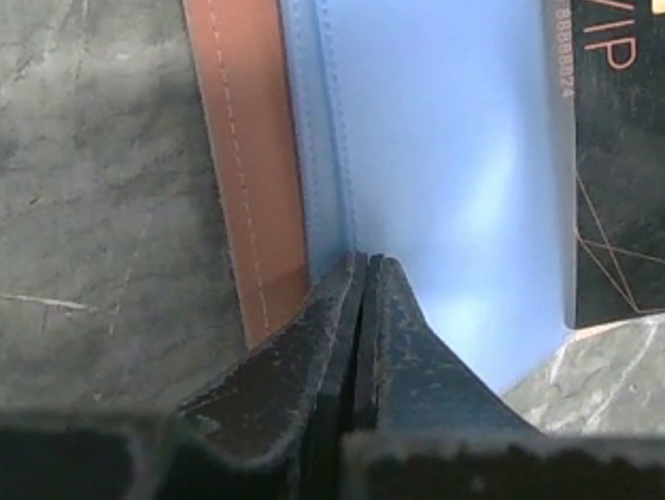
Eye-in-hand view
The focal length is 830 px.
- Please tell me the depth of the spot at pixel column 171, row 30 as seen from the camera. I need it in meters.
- Approximately 0.129 meters.
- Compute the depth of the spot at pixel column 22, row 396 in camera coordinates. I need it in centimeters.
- I'd estimate 14.2 centimeters.
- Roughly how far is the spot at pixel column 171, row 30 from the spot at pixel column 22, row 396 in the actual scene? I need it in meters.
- Roughly 0.064 meters in a straight line.
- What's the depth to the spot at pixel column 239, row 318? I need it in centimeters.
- The camera is 15.4 centimeters from the spot at pixel column 239, row 318.
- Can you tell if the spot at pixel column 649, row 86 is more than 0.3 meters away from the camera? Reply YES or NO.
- NO
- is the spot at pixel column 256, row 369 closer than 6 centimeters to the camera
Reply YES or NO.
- NO
